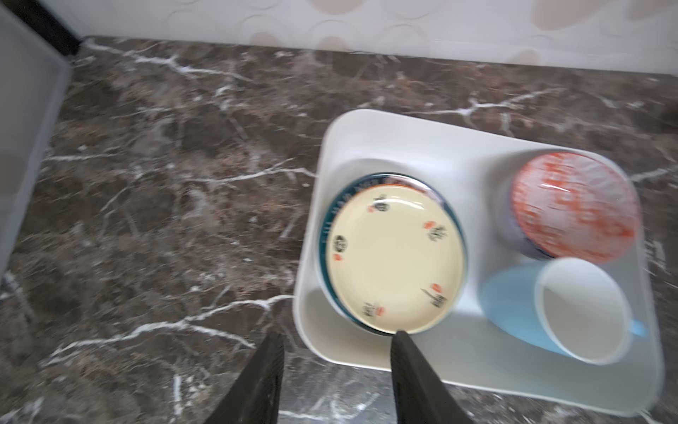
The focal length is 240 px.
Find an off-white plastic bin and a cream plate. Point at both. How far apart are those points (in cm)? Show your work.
Off-white plastic bin: at (370, 123), depth ≈ 29.6 cm
Cream plate: at (394, 257), depth ≈ 27.9 cm
Gap across the image ≈ 15.5 cm
Depth gap = 29.6 - 27.9 = 1.7 cm
Straight-line distance = √(gap across the image² + depth gap²) = √(15.5² + 1.7²) = 15.6 cm
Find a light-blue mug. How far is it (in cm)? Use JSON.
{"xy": [583, 312], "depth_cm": 22.6}
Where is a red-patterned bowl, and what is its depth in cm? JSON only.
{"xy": [572, 205], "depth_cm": 29.2}
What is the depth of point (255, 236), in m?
0.316
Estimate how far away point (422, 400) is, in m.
0.063
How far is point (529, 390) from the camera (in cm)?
22.5
